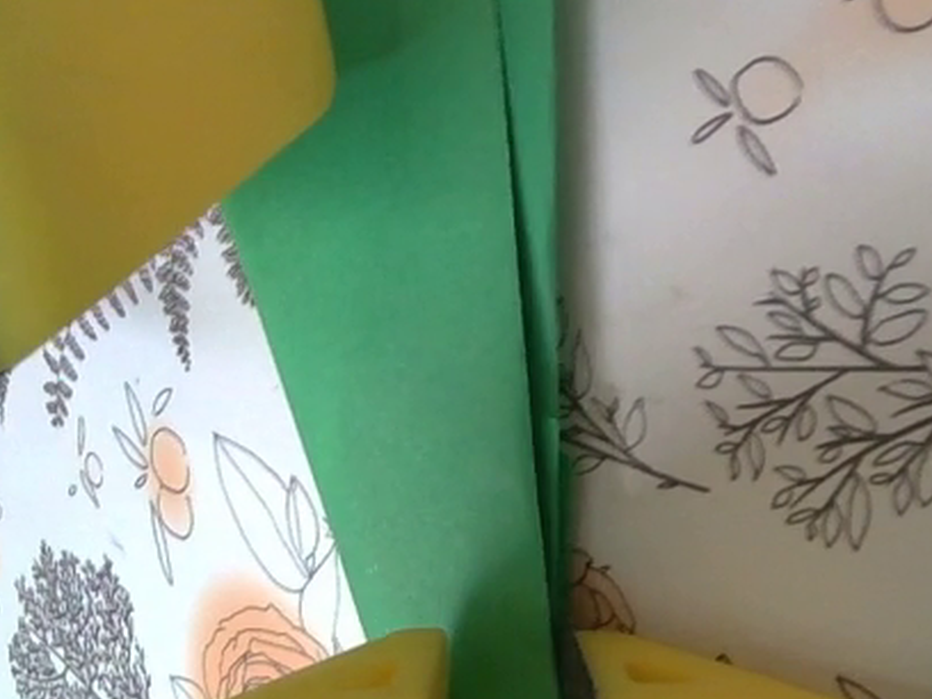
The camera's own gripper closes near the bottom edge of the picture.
Work out how far the gripper fingertips are from the green paper located at x=375, y=234. I need it in centimetres. No need to be exact. 5 cm
